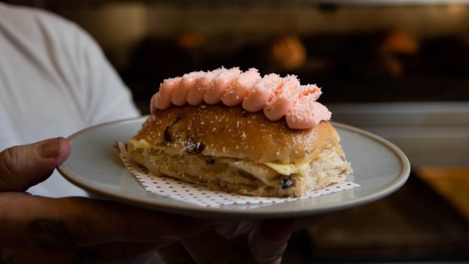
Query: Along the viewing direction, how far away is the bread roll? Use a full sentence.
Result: In this image, the depth of the bread roll is roughly 47.4 cm.
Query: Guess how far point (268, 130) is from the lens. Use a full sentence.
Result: From where the picture was taken, point (268, 130) is about 47.4 cm away.
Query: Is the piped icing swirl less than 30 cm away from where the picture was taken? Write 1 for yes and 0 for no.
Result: 0
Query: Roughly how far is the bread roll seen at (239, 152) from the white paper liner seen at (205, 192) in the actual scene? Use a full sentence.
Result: The Euclidean distance from the bread roll seen at (239, 152) to the white paper liner seen at (205, 192) measures 3.6 cm.
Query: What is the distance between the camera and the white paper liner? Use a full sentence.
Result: Measured from the camera, the white paper liner is 45.9 cm away.
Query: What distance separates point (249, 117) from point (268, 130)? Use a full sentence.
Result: In the real scene, point (249, 117) and point (268, 130) are separated by 1.7 cm, point to point.
